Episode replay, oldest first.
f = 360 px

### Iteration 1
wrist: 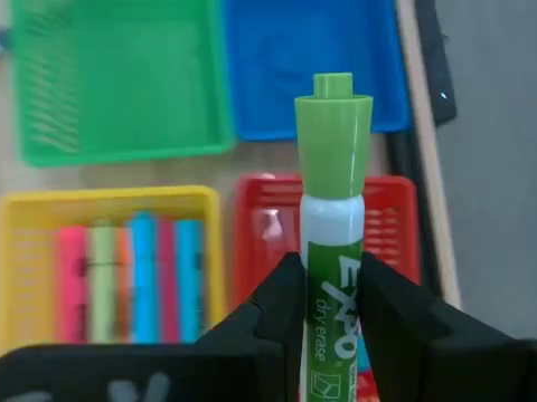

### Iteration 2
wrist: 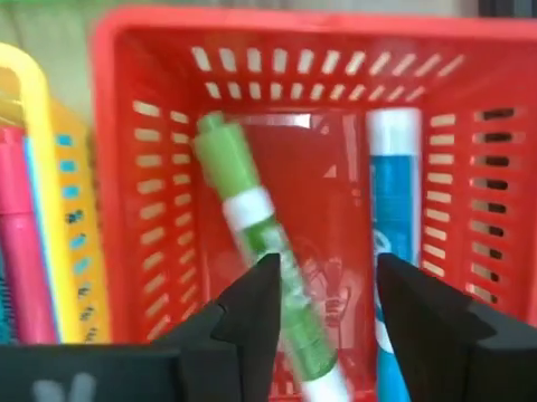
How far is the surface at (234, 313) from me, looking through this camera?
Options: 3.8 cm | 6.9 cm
6.9 cm
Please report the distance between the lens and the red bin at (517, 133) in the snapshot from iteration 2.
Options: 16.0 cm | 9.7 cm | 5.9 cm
9.7 cm
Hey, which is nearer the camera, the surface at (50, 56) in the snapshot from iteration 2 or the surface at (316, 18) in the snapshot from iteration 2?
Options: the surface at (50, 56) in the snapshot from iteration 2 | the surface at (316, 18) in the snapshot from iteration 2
the surface at (316, 18) in the snapshot from iteration 2
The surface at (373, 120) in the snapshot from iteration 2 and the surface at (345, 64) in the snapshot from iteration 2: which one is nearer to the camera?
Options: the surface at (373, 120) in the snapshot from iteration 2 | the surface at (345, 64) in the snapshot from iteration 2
the surface at (345, 64) in the snapshot from iteration 2
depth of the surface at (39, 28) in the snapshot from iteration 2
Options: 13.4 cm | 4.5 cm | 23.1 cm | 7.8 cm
13.4 cm
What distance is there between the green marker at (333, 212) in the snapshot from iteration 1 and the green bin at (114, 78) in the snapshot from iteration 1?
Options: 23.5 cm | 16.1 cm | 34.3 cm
23.5 cm
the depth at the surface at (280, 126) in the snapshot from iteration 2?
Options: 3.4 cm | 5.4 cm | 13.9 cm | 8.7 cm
13.9 cm
